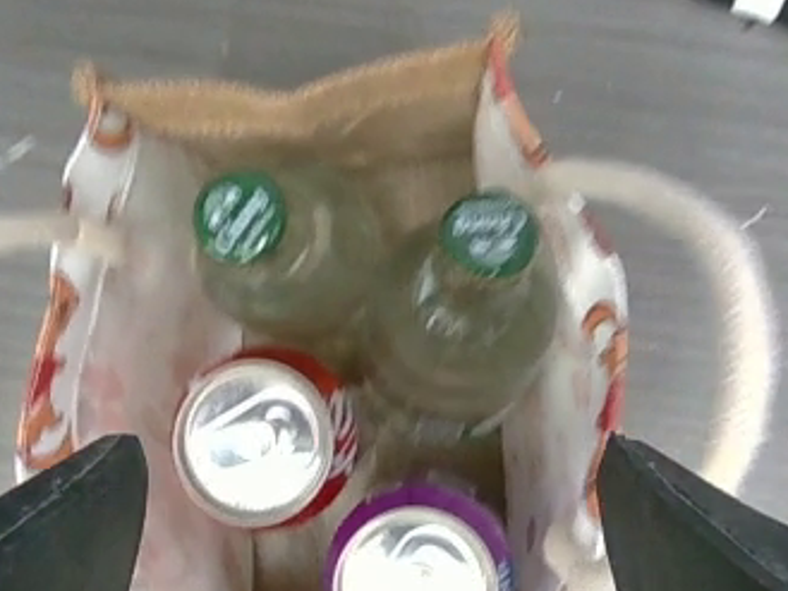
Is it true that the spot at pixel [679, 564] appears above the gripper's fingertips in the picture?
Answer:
No.
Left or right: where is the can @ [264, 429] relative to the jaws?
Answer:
The can @ [264, 429]? left.
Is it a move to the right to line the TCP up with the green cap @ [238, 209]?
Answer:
No
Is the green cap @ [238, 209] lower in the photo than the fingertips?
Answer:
No.
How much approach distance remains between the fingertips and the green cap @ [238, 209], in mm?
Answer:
About 114 millimeters, forward only.
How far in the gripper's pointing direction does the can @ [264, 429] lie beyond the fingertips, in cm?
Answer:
About 9.6 centimeters, forward only.
